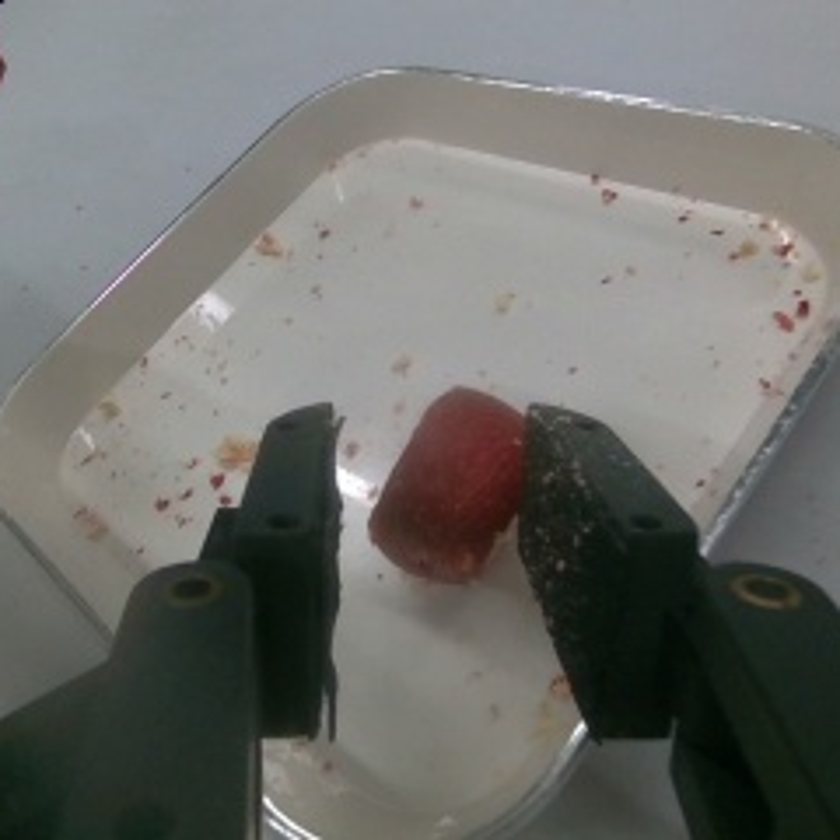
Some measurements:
Using clock directions with 12 straight ahead, is the metal tray at <593, 253> nearer 9 o'clock or 3 o'clock for someone behind the camera facing the same way?

3 o'clock.

Suppose a camera move to centre the metal tray at <593, 253> is too small. Which side of centre will the metal tray at <593, 253> still be on, left or right?

Right.

